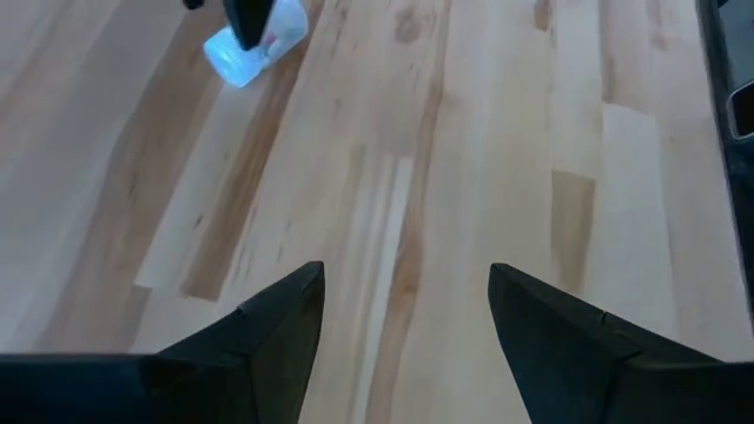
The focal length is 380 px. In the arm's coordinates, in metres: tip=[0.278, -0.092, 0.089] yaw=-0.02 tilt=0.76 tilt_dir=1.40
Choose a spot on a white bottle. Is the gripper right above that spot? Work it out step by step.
White bottle: pixel (239, 64)
Where the gripper would land: (371, 326)
Gap right in the image ≈ -0.085 m
Gap up in the image ≈ 0.149 m
Image right, in the arm's axes = (cos(yaw), sin(yaw)) = (cos(-0.02), sin(-0.02)) = (1.000, -0.020)
Image up, in the arm's axes = (-sin(yaw), cos(yaw)) = (0.020, 1.000)
Move = gap right · image right + gap up · image up = -0.085 · (1.000, -0.020) + 0.149 · (0.020, 1.000) = (-0.082, 0.151) m
Goal = tip + move = (0.278, -0.092) + (-0.082, 0.151) = (0.196, 0.059) m
Distance to move = √((-0.082)² + 0.151²) = 0.172 m
Lined up (within 0.02 m)? 0.172 ≥ 0.02, so no
